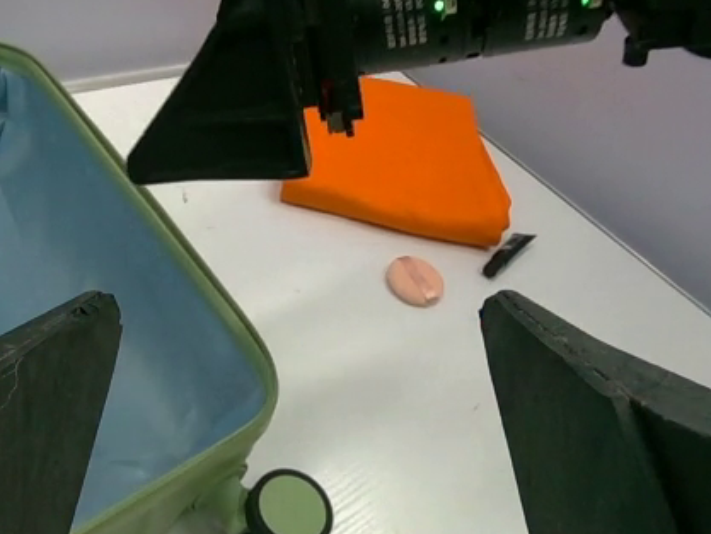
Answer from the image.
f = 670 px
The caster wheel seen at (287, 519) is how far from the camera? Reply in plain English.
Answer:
The caster wheel seen at (287, 519) appears at a camera distance of 0.415 m.
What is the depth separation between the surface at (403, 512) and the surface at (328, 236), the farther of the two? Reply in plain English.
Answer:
The offset in depth of the surface at (328, 236) relative to the surface at (403, 512) is 0.184 m.
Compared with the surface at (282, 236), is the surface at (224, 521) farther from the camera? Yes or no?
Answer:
no
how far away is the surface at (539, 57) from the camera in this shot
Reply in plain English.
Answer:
The photo places the surface at (539, 57) at a depth of 0.895 m.
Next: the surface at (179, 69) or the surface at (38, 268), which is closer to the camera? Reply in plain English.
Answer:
Checking the surface at (179, 69) against the surface at (38, 268), the one with less depth is the surface at (38, 268).
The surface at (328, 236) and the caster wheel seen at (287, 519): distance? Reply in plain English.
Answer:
The 3D distance between the surface at (328, 236) and the caster wheel seen at (287, 519) comes to 0.327 m.
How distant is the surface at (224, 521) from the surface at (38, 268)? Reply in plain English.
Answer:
From the surface at (38, 268) to the surface at (224, 521) it is 0.255 m.
